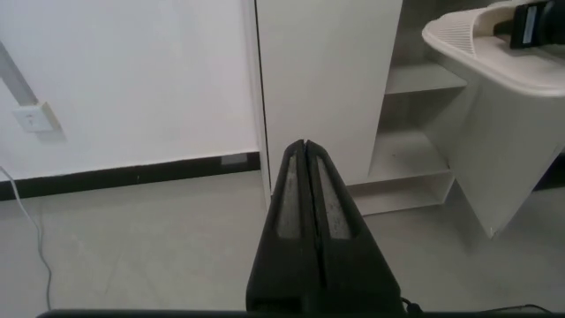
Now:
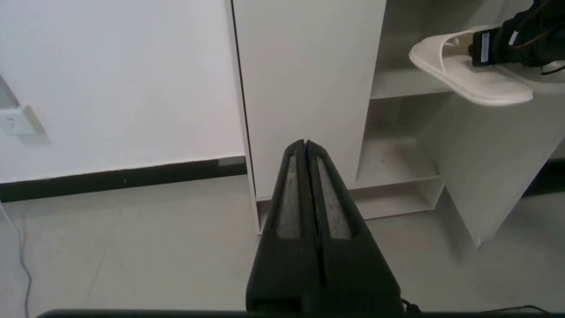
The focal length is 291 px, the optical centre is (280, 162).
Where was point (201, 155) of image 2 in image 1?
[213, 152]
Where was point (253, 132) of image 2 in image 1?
[270, 126]
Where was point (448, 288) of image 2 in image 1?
[460, 280]
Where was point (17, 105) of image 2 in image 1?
[35, 102]
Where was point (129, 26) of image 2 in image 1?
[145, 24]
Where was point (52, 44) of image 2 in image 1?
[70, 42]
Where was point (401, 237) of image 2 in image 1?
[411, 230]
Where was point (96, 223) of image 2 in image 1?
[111, 218]
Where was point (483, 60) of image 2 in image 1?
moved
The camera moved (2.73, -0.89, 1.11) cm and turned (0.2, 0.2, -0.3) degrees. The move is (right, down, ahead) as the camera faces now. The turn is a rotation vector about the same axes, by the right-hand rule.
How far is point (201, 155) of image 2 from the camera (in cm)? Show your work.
Same point in image 1: (213, 152)
Lens distortion: small
Corrected for the turn = (213, 152) rotated by (-0.2, -0.2, 0.3) degrees = (212, 153)
Disparity in x = 212 - 201 = 11 px
Pixels from centre = 212 - 280 = -68 px
Depth = (focal length · move right - pixels from centre · move ahead) / disparity = (291 · 2.73 - (-68) · 1.11) / 11 = (794.43 - (-75.48)) / 11 = 869.91 / 11 = 79.1 cm
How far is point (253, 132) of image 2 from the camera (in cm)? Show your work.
Same point in image 1: (270, 126)
Lens distortion: small
Corrected for the turn = (270, 126) rotated by (-0.2, -0.2, 0.3) degrees = (269, 127)
Disparity in x = 269 - 253 = 16 px
Pixels from centre = 269 - 280 = -11 px
Depth = (focal length · move right - pixels from centre · move ahead) / disparity = (291 · 2.73 - (-11) · 1.11) / 16 = (794.43 - (-12.21)) / 16 = 806.64 / 16 = 50.4 cm
